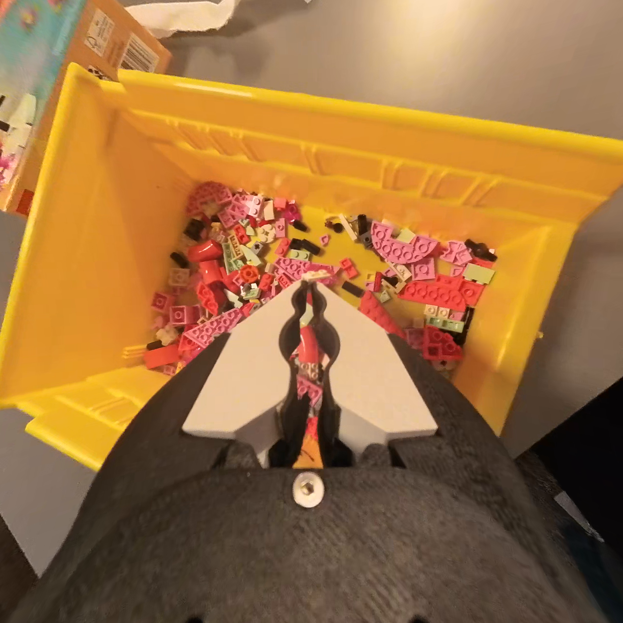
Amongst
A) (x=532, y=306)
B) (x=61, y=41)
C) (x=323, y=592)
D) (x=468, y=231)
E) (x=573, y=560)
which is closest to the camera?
(x=323, y=592)

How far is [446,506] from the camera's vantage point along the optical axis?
4.8 cm

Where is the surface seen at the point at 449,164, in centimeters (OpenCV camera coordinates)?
(6.6, -7.1, 12.5)

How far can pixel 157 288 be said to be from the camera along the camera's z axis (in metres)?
0.24

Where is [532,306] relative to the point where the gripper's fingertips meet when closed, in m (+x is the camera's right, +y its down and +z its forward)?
(0.122, 0.012, -0.008)

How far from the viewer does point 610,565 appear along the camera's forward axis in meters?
0.55

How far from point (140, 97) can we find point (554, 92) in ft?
0.91

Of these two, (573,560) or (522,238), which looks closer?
(522,238)

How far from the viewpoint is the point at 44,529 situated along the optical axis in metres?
0.28

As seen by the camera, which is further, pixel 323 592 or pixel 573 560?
pixel 573 560

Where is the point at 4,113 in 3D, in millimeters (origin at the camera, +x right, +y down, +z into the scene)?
(-247, -159, 210)

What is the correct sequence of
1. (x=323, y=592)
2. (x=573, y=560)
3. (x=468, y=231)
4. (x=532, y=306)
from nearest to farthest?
(x=323, y=592) < (x=532, y=306) < (x=468, y=231) < (x=573, y=560)

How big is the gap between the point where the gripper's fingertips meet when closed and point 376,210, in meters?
0.08

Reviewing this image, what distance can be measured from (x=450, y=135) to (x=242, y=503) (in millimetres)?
145

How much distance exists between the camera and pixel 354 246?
0.698ft

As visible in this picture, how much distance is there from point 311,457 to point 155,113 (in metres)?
0.26

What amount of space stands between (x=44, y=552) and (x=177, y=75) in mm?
512

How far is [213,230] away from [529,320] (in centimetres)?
23.8

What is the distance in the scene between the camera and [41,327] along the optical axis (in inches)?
6.78

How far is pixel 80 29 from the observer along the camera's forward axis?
0.653 feet

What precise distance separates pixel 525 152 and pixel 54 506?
0.48m

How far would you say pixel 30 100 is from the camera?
0.670 feet

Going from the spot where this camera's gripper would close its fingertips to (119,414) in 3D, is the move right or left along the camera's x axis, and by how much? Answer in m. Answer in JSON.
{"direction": "left", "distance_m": 0.133}

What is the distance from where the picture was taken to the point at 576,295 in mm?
182

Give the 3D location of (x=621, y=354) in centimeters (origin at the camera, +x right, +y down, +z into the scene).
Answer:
(20.9, 2.9, 17.6)

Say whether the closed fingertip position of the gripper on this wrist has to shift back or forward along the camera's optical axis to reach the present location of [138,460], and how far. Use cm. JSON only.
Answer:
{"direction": "back", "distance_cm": 9.4}

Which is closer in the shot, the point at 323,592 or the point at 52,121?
the point at 323,592
